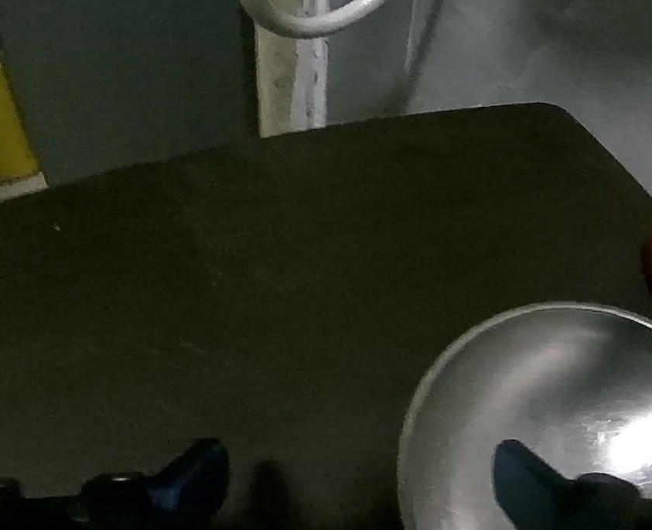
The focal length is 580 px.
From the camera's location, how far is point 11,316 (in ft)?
0.78

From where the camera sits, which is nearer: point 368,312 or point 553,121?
point 368,312

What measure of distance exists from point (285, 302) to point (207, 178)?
95mm

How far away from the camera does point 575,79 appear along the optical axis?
35.5cm

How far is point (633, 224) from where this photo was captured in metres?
0.29

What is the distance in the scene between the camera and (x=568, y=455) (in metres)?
0.17

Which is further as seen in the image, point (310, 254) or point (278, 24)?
point (278, 24)

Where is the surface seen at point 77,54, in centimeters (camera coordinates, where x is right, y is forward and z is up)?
(-39.1, 81.0, 33.3)

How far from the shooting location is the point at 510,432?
17.3cm

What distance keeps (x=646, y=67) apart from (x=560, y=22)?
0.279 ft

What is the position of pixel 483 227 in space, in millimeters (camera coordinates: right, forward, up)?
(78, 280, 19)

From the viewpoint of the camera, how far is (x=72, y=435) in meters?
0.20

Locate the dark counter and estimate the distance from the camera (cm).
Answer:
(199, 282), 25.3 cm

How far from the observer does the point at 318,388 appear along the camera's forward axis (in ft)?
0.71

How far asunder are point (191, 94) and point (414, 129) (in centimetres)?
68.8

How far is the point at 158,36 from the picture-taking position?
0.84 metres

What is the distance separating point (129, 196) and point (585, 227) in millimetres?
240

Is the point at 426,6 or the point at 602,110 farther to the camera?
the point at 426,6
